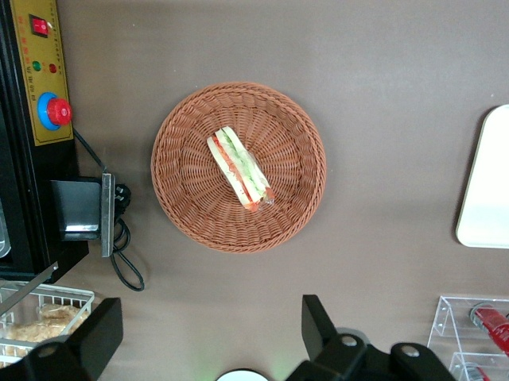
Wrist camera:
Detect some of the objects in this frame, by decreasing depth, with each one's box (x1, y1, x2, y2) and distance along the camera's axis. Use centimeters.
- white wire basket: [0, 282, 95, 368], 66.7 cm
- wrapped sandwich: [4, 304, 89, 357], 64.0 cm
- round wicker basket: [151, 83, 326, 253], 57.4 cm
- wrapped sandwich: [207, 126, 274, 211], 46.3 cm

